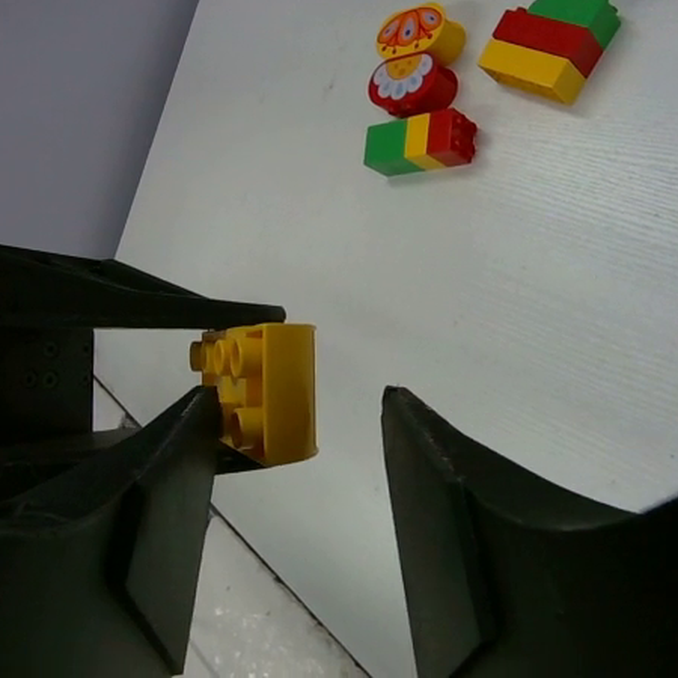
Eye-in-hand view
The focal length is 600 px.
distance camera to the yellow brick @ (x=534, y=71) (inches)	14.8
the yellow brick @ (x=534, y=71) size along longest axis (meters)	0.068
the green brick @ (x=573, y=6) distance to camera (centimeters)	36.4
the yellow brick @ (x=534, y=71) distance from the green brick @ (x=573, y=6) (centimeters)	4.3
